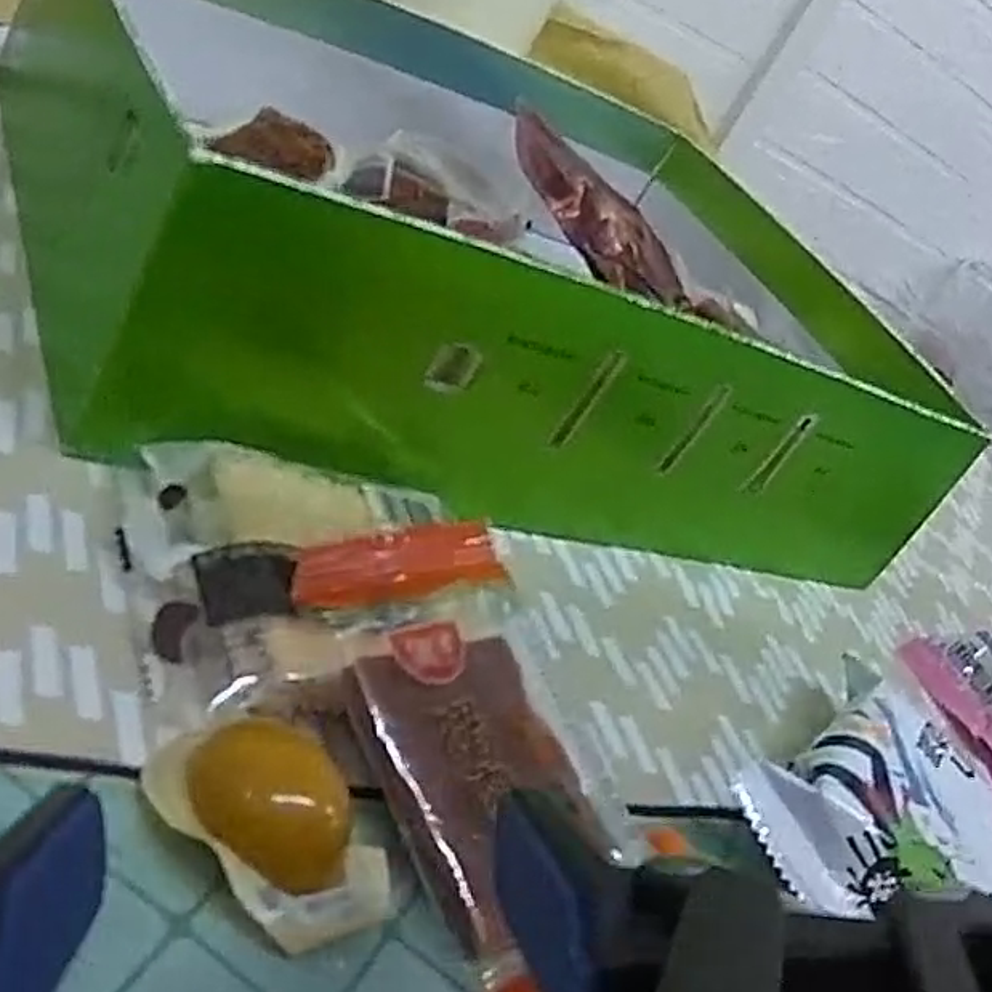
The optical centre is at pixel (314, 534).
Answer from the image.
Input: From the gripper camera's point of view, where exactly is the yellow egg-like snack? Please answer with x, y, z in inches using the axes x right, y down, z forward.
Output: [-0.5, 1.5, 6.7]
